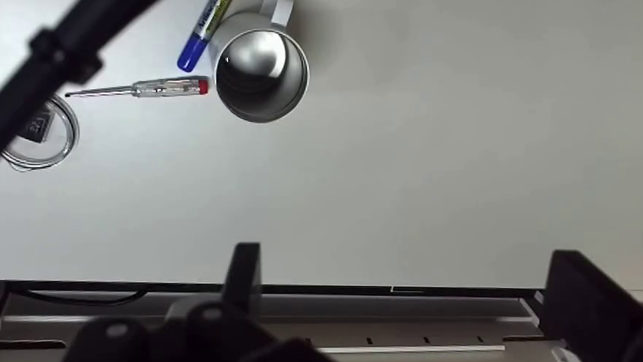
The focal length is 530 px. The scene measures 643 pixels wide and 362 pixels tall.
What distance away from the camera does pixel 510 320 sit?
82.0 centimetres

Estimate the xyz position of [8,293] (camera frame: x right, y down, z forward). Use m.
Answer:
(-0.372, 0.134, 0.620)

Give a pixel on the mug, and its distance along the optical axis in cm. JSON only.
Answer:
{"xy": [261, 78], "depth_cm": 56.7}

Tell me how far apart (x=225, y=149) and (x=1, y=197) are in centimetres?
24.1

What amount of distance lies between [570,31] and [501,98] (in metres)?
0.107

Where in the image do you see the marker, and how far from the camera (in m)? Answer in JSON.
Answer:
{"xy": [217, 8], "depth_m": 0.517}

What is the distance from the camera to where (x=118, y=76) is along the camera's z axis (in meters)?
0.535

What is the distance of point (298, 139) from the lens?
61.3 centimetres

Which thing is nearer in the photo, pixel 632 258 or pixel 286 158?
pixel 286 158

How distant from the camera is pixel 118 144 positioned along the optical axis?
1.851 feet

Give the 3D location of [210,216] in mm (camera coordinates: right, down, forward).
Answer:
(-131, 42, 626)

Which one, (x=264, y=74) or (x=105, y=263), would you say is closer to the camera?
(x=264, y=74)

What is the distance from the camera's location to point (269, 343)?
98 mm

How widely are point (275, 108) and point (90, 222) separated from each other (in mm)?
255

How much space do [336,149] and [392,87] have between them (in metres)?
0.095

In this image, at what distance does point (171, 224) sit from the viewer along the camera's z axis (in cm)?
61.8

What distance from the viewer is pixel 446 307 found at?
79.3cm

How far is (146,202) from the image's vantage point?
0.600m

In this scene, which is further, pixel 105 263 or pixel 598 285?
pixel 105 263
